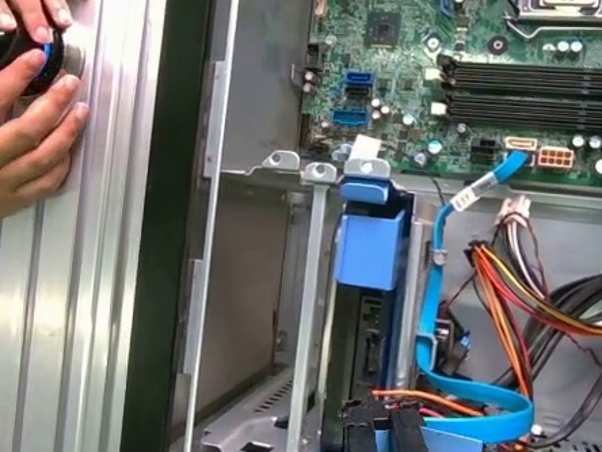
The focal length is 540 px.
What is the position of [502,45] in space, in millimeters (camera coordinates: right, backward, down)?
(123, -318, -111)

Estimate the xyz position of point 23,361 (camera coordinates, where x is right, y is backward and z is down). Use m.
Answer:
(-0.223, -0.449, 0.110)

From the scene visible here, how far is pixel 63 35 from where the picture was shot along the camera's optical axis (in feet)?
1.39

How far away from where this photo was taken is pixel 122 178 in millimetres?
422

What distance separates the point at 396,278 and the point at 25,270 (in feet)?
1.16

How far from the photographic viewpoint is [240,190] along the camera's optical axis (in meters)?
0.29

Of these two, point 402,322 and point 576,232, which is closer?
point 402,322

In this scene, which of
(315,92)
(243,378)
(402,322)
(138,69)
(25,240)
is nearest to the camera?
(402,322)

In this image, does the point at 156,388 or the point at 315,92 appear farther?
the point at 315,92

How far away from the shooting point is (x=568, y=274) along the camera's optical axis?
31.7 centimetres

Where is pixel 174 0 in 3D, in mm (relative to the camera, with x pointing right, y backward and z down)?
(-48, -207, -86)

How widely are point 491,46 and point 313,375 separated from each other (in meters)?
0.23

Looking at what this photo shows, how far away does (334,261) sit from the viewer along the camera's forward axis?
0.700ft

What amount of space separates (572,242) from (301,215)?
17.6cm

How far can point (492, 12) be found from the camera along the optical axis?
0.32 m

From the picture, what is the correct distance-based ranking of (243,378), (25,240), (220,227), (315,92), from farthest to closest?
(25,240), (315,92), (243,378), (220,227)

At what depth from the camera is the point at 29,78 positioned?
395mm

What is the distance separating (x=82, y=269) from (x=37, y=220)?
5.9 cm

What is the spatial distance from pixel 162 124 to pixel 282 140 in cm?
13.8

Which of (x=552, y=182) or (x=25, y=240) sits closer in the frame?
(x=552, y=182)

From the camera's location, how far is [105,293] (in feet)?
1.40

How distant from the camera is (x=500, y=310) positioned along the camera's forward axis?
0.877ft

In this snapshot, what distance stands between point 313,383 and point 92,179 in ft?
0.95
